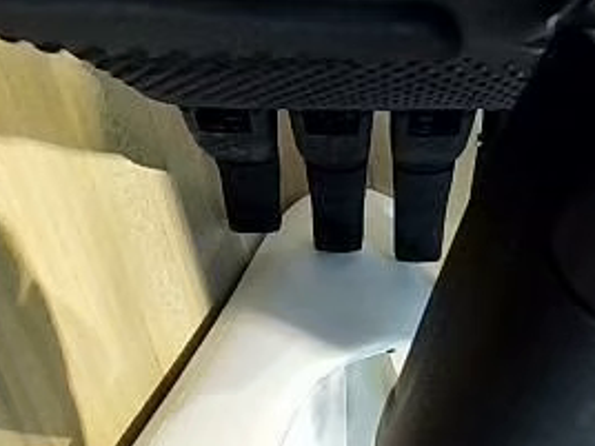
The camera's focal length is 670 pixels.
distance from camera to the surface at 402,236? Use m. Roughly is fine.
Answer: 0.17
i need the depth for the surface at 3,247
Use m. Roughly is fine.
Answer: 0.14
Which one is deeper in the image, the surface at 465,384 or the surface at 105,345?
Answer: surface at 105,345
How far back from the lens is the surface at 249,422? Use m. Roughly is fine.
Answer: 0.18
